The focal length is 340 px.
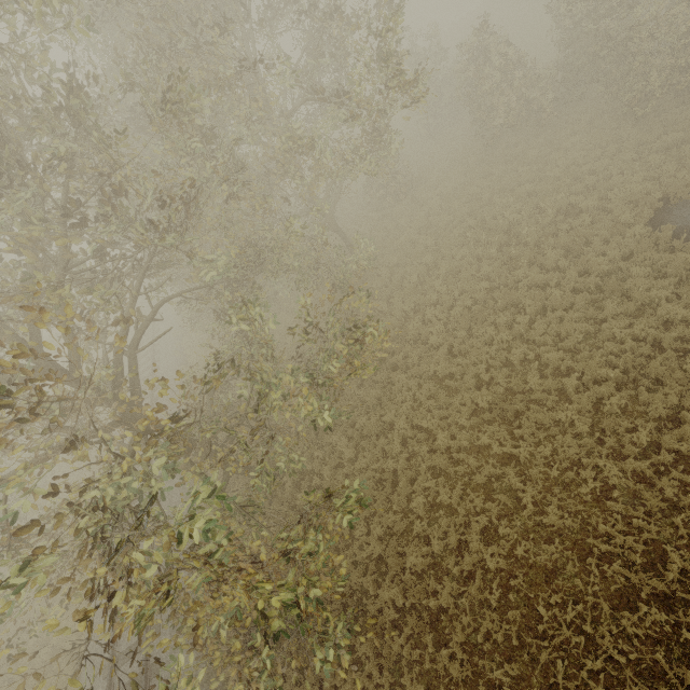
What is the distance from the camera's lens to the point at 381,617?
9.40 meters

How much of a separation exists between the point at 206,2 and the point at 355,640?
852 inches

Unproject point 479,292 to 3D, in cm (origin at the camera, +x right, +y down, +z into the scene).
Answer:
(545, -212, 1400)

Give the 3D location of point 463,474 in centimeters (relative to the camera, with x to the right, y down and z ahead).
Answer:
(369, 406, 1078)

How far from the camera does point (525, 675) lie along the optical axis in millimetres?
7680

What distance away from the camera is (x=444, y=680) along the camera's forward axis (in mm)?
8000

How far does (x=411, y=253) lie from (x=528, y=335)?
8.30 meters

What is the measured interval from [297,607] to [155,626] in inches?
385

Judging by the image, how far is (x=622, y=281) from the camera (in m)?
12.0

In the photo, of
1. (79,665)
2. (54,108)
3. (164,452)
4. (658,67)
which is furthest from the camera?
(658,67)

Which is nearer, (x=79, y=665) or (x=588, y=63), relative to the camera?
(x=79, y=665)

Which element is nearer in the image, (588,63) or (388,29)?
(388,29)

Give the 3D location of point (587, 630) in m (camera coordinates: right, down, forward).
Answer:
(5.36, 6.31, 7.64)

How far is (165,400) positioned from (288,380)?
15.3 m

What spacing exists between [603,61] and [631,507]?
19.4 meters

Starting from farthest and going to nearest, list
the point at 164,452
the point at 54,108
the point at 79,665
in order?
the point at 54,108 → the point at 164,452 → the point at 79,665

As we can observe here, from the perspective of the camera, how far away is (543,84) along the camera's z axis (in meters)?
17.9

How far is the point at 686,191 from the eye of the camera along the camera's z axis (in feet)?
42.0

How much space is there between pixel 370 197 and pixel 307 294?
1560 cm

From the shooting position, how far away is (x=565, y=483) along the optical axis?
939 centimetres

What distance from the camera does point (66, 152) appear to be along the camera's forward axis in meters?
6.63

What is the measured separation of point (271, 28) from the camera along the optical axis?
44.8 ft

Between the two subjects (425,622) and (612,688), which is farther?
(425,622)
